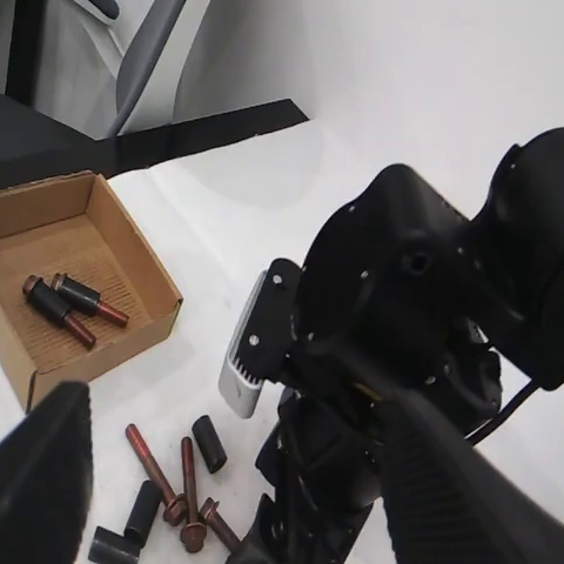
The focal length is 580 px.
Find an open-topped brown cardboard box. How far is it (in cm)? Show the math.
Pixel: (15, 219)
Endpoints: (19, 187), (110, 369)
Apparent span = √((110 - 19)² + (369 - 187)²) = 203 px
Physical span ≈ 16.3 cm
Distance from the camera = focal length · physical span / apparent span = 580 · 16.3 / 203 = 46.6 cm
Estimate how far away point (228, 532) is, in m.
0.375
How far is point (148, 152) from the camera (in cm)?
63.3
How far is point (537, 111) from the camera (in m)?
0.538
